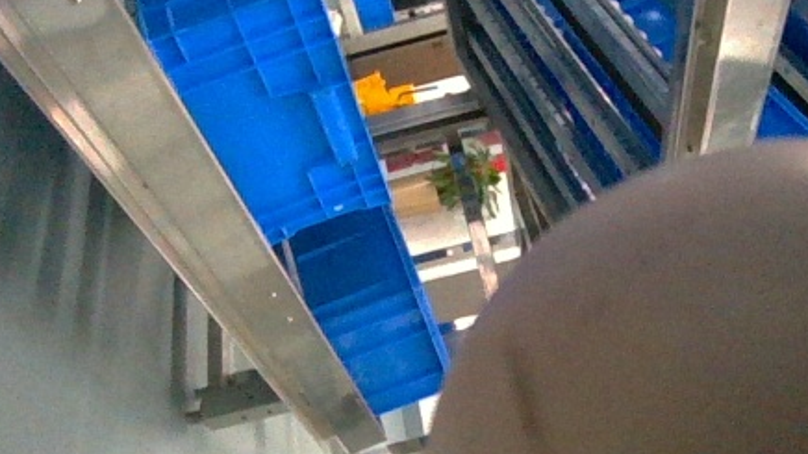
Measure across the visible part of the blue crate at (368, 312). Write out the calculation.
True size ≈ 14.8 cm
Edge pixels: (322, 331), (422, 291)
Size in the image = √((422 − 322)² + (331 − 291)²) = 108 px
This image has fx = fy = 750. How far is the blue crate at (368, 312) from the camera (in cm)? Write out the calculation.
Distance from the camera = focal length × true size ÷ size in the image = 750 × 14.8 ÷ 108 = 102.8 cm
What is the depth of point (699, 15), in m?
0.682
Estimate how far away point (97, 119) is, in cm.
62.2
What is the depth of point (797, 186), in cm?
7.6
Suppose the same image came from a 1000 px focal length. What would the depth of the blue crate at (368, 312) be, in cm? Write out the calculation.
Distance from the camera = focal length × true size ÷ size in the image = 1000 × 14.8 ÷ 108 = 137.0 cm
